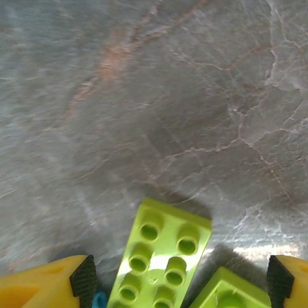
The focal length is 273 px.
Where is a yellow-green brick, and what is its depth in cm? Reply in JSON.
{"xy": [159, 268], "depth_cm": 11.7}
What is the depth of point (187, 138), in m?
0.112
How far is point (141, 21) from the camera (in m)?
0.104
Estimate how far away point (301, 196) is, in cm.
11.2
